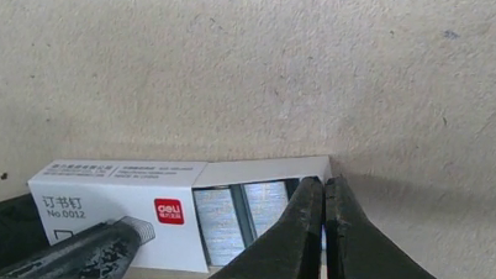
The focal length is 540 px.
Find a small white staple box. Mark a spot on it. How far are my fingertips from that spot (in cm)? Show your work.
Where the fingertips would meet: at (323, 188), depth ≈ 15.0 cm
Small white staple box: at (212, 204), depth ≈ 15.2 cm
Ahead = object depth - fingertip depth = 15.2 - 15.0 = 0.2 cm
Right of the fingertips ≈ -3.2 cm
Down from the fingertips ≈ 0.5 cm
Total distance = sqrt(ahead^2 + right^2 + down^2) = sqrt(0.2^2 + (-3.2)^2 + 0.5^2) = 3.2 cm
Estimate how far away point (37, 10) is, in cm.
15.5
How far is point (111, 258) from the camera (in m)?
0.153
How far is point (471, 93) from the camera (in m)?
0.139
